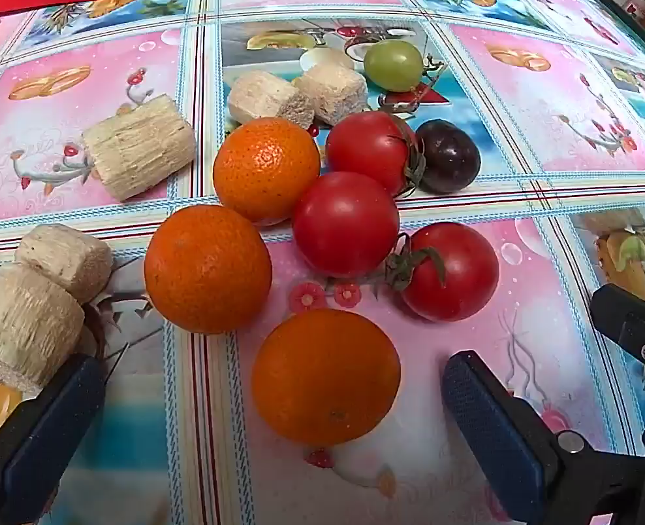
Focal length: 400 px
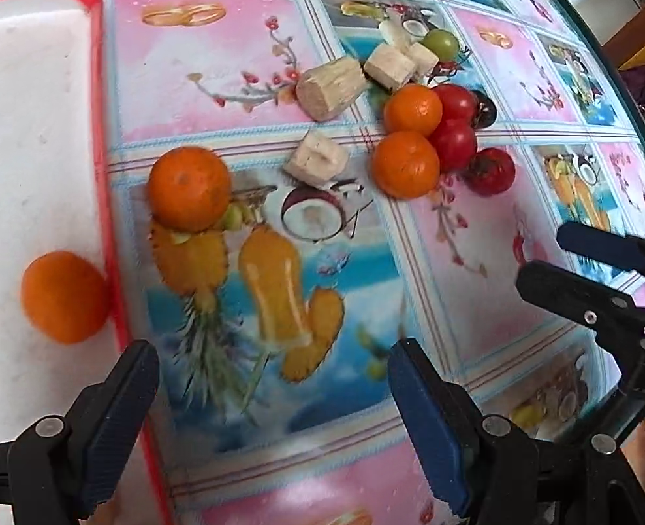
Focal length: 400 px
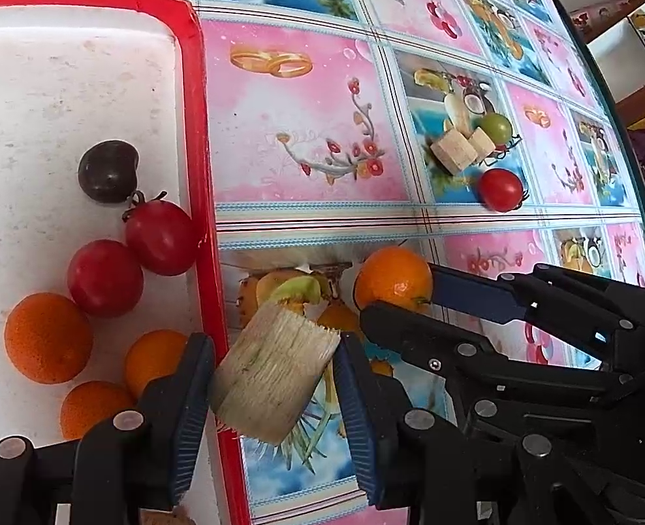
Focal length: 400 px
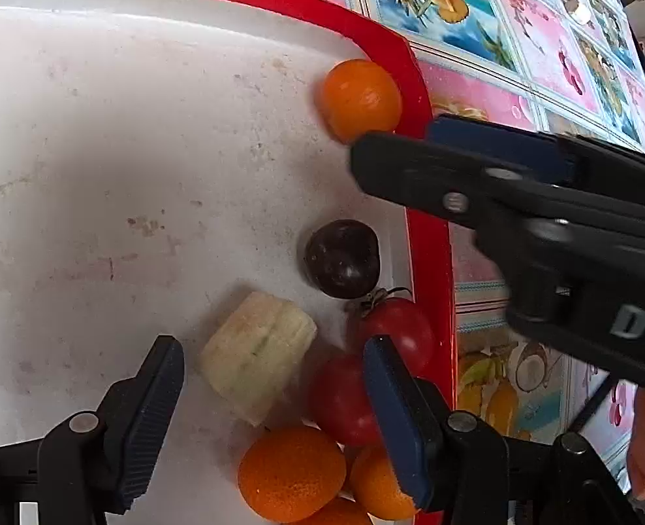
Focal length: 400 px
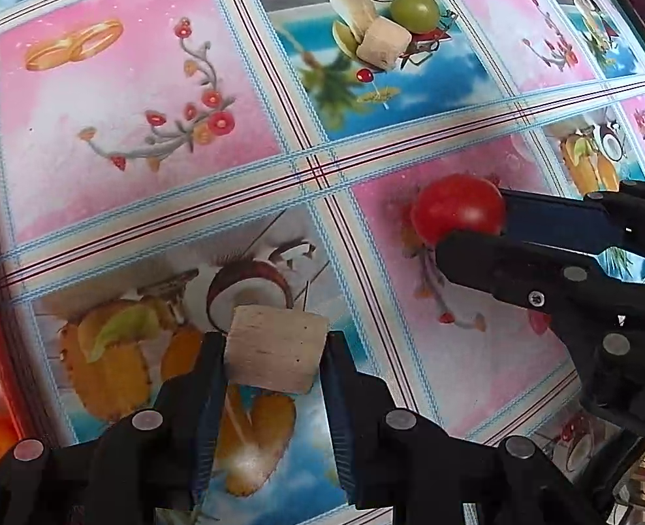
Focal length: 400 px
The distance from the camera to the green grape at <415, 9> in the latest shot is 18.3 centimeters.
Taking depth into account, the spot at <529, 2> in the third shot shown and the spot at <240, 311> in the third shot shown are 62.8 centimeters apart.
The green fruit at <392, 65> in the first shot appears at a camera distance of 16.4 centimeters.
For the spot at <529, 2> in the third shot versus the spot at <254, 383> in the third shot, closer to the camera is the spot at <254, 383> in the third shot.
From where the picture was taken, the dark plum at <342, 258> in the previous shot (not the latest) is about 13.6 centimeters away.
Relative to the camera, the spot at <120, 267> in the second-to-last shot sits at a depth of 11.7 centimeters.
